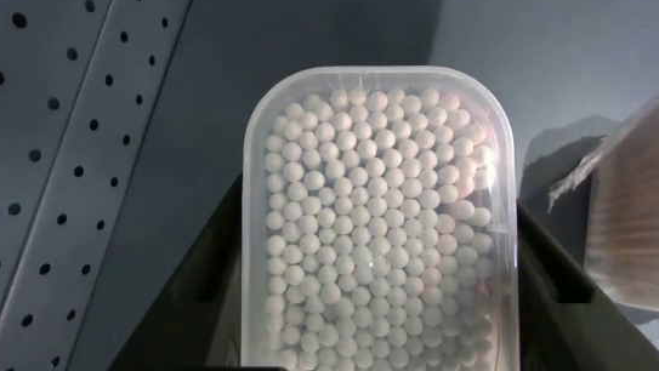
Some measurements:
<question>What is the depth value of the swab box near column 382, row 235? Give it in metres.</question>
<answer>That's 0.103m.</answer>
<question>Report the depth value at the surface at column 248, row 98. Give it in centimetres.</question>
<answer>About 24.2cm.</answer>
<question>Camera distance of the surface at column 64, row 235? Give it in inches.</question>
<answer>8.1in or so.</answer>
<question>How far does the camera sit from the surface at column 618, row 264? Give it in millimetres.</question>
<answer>I'd estimate 154mm.</answer>
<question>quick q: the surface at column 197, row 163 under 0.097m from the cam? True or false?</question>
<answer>False.</answer>
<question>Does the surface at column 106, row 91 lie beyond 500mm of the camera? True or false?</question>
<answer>False.</answer>
